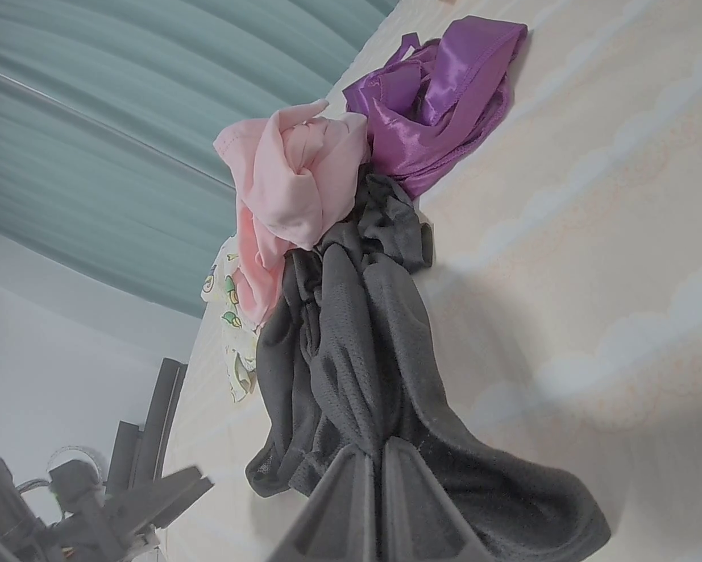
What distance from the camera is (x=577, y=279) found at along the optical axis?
97 millimetres

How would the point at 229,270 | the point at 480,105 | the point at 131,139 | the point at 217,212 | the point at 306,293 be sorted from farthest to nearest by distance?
the point at 217,212 > the point at 131,139 > the point at 229,270 > the point at 306,293 > the point at 480,105

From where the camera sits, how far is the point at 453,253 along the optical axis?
0.162 m

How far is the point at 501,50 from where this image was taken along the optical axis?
15.8 cm

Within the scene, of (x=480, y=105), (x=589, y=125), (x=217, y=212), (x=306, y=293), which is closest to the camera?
(x=589, y=125)

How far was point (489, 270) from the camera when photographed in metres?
0.137

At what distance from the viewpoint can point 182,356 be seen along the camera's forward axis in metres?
2.480

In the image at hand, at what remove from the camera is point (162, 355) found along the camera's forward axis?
236.4 centimetres

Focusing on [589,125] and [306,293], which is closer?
[589,125]

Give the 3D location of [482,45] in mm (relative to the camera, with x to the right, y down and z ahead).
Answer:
(88, -163, 159)

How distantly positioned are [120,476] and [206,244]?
1917mm

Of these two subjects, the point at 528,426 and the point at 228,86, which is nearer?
the point at 528,426

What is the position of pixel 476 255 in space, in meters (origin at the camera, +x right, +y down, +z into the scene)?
(0.066, -0.014, 0.148)

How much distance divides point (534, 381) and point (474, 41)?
215 millimetres

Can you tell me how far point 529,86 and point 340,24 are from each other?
1362 mm

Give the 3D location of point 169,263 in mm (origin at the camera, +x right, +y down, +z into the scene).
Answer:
(-1489, -154, 2205)

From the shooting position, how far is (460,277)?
0.497 ft

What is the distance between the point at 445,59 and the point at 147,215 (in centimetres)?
225.7

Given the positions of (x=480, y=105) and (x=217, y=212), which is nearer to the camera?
(x=480, y=105)

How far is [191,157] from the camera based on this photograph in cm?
152.7

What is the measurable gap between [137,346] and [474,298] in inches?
115.52

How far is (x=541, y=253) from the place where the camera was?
115mm

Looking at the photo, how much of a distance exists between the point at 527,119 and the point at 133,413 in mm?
3151
